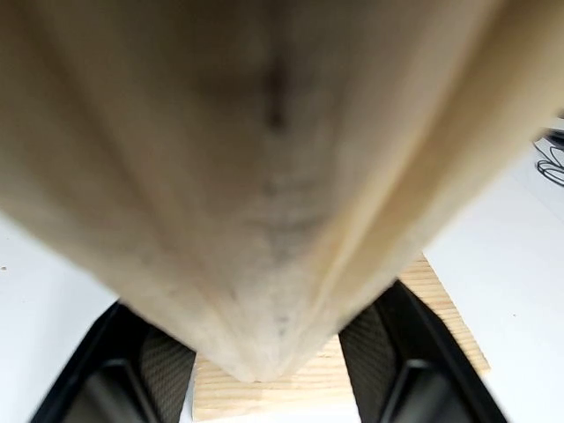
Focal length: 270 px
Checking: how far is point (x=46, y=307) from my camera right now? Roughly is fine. Estimated at 20cm.
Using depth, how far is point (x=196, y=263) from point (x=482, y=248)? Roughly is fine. Best guess: 38cm.
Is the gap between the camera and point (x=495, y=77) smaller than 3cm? No
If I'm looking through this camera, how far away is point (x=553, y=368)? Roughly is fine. It's about 23cm away.
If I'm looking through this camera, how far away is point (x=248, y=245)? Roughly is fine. Roughly 5cm from the viewpoint.
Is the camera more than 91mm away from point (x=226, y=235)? No
